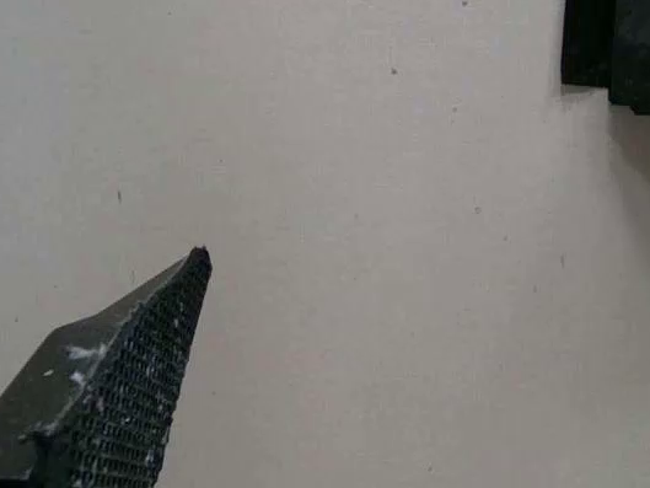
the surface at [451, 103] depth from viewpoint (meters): 0.508
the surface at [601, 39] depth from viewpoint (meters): 0.465
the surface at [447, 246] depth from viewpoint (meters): 0.537
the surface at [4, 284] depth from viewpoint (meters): 0.638
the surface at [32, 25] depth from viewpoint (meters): 0.570
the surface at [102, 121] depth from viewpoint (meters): 0.578
